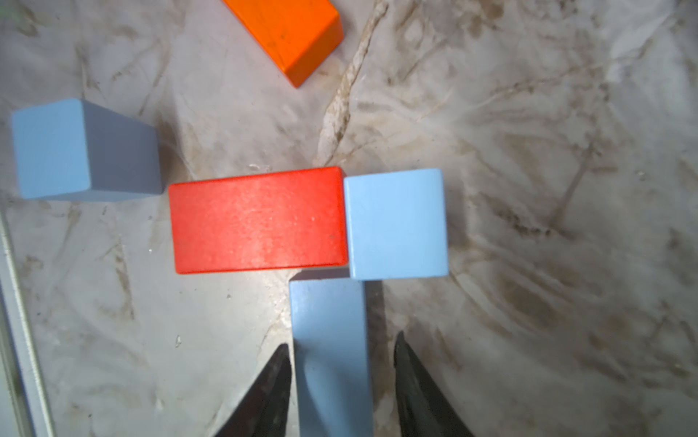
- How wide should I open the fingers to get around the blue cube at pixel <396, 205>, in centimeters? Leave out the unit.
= 2.9
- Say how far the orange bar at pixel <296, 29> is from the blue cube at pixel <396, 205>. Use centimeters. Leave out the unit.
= 7.2
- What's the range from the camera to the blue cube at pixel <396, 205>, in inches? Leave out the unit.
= 2.9
